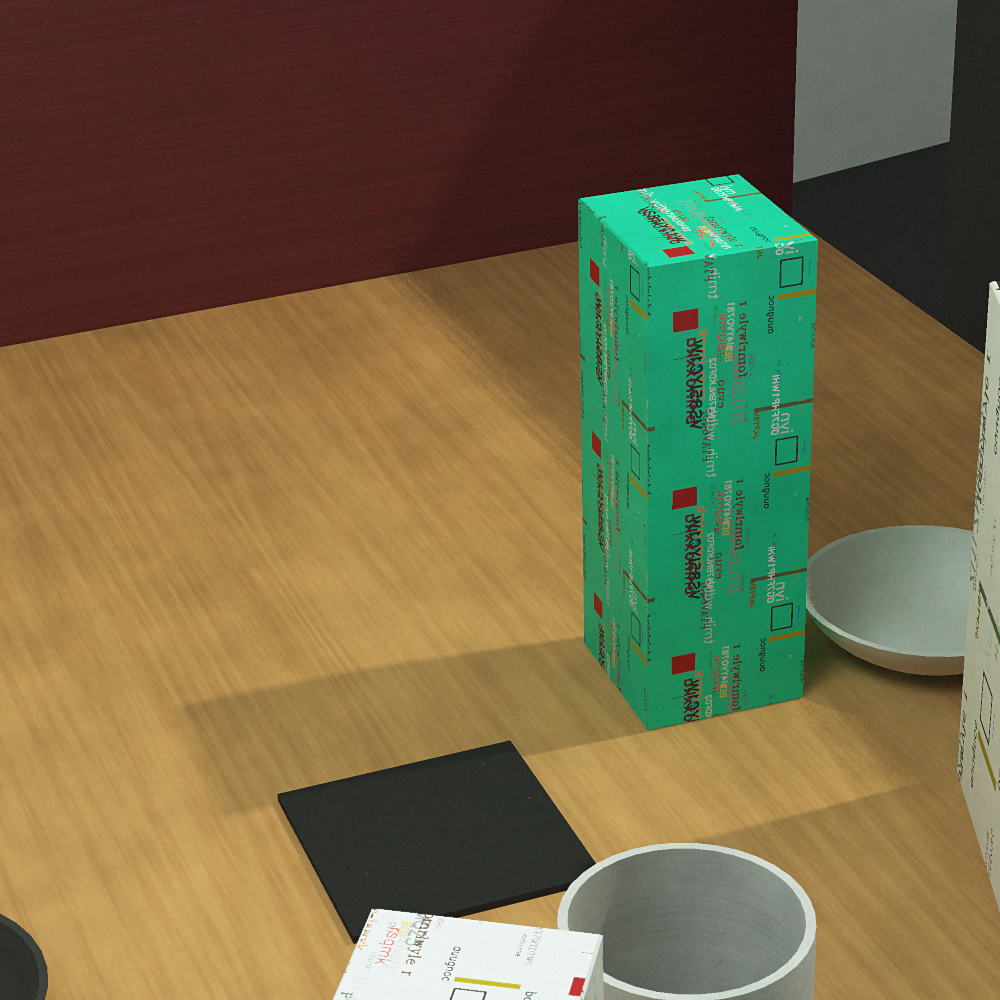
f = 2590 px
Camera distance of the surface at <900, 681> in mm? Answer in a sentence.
The image puts the surface at <900, 681> at a depth of 1074 mm.
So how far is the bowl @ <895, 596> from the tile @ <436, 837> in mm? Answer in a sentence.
The distance from the bowl @ <895, 596> to the tile @ <436, 837> is 260 mm.
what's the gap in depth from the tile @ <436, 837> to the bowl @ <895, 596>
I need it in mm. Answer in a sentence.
Subtracting the depth of the tile @ <436, 837> from that of the bowl @ <895, 596> gives 147 mm.
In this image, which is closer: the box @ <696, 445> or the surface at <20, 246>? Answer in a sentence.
Weighing the box @ <696, 445> against the surface at <20, 246> for camera distance, the nearer is the box @ <696, 445>.
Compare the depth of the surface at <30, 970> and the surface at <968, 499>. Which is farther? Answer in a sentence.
Seen from the camera, of the surface at <30, 970> and the surface at <968, 499> the further one is the surface at <968, 499>.
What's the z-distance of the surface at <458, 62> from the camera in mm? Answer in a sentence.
The camera is separated from the surface at <458, 62> by 1427 mm.
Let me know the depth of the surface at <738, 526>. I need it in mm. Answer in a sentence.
From the viewpoint of this photo, the surface at <738, 526> is 1015 mm away.
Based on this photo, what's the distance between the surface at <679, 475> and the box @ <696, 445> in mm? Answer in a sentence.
A straight line from the surface at <679, 475> to the box @ <696, 445> would be 14 mm long.
